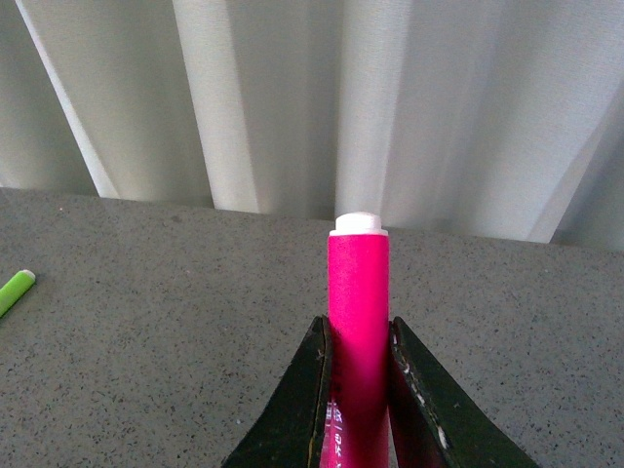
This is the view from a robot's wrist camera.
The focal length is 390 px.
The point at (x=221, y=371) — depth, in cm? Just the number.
29.5

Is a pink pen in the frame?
yes

